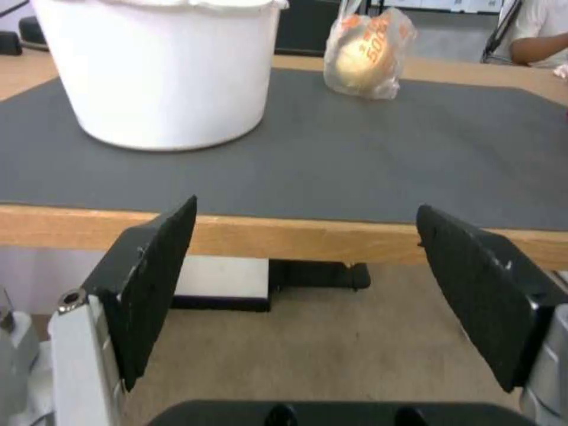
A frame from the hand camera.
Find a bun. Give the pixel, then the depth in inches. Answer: x=364, y=56, 15.9 in
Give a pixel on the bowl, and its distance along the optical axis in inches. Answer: x=160, y=71, 9.0 in
